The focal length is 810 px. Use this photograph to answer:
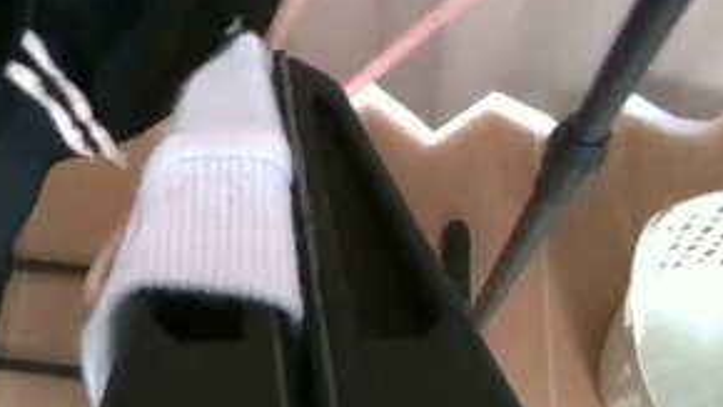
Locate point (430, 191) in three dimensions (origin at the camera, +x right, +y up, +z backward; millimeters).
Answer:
(103, 23, -1351)

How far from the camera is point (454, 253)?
1.299m

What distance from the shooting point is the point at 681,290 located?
125.3cm

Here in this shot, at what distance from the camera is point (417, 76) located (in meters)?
1.247

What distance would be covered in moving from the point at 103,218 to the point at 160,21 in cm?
84.2

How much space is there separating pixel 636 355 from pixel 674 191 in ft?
1.474

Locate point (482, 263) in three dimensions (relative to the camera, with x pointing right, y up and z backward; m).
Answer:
(0.177, -0.089, -1.316)

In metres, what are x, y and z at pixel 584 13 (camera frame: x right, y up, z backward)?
(0.284, 0.249, -1.103)

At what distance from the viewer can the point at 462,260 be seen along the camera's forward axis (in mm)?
1291

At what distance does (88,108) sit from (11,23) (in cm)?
12.0

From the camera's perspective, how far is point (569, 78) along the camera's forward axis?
1258 mm

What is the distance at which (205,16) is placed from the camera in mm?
610

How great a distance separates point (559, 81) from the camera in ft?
4.184

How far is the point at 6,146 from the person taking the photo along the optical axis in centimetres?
47.5

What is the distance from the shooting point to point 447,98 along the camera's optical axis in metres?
1.291
